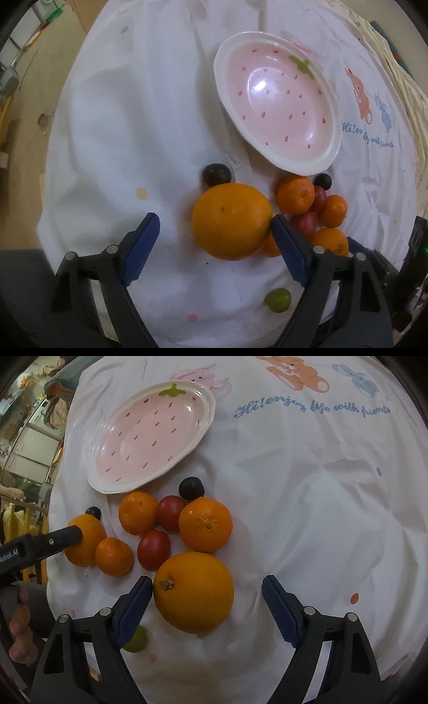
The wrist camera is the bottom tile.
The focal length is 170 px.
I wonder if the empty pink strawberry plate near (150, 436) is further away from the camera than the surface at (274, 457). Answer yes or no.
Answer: Yes.
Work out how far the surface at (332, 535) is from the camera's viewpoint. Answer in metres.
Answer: Its depth is about 0.105 metres.
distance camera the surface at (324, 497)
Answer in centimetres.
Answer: I'd say 11.4 centimetres.
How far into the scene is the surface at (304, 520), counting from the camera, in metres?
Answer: Depth: 0.115 metres.
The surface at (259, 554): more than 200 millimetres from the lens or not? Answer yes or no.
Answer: No.
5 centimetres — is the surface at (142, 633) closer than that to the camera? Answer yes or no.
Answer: No.
